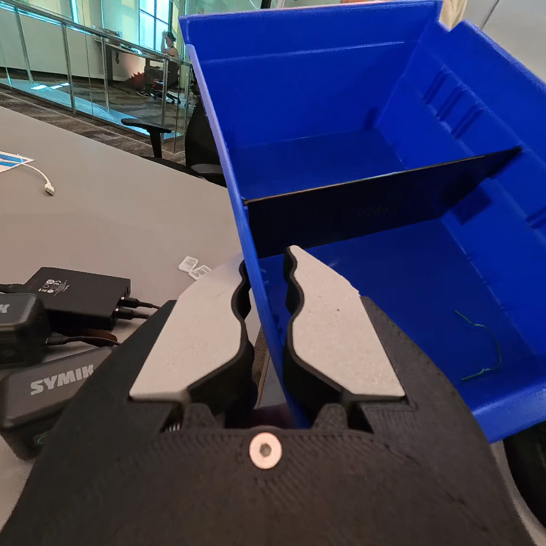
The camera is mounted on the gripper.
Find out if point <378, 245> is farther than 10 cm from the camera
Yes.
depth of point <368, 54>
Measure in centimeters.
I'd estimate 22.9 cm.
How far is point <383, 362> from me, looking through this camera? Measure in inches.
Roughly 2.8 in from the viewpoint.
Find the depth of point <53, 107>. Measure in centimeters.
Looks like 307.4 cm.
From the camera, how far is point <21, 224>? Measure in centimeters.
It's roughly 39.0 cm from the lens.
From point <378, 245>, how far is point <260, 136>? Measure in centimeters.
It's about 15.8 cm.
